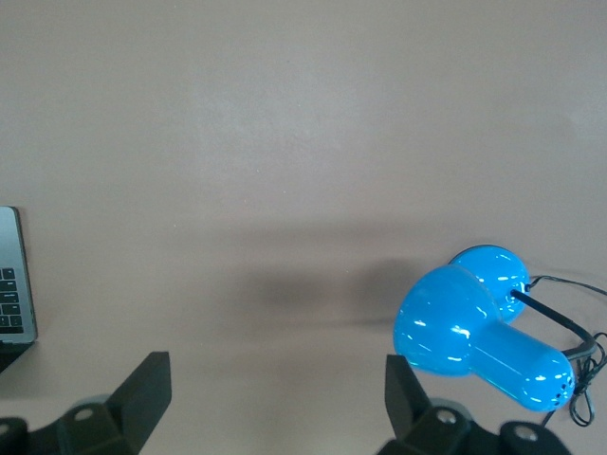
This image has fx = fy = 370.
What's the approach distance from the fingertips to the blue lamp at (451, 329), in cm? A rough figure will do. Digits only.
16

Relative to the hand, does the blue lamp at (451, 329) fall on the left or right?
right

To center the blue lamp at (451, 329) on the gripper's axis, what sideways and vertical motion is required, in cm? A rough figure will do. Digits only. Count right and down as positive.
[14, 5]

